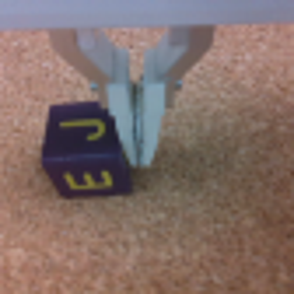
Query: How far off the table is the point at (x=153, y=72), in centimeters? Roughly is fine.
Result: 3
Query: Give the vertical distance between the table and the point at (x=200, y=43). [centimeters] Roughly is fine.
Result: 5
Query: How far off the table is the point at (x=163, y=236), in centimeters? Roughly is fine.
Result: 0
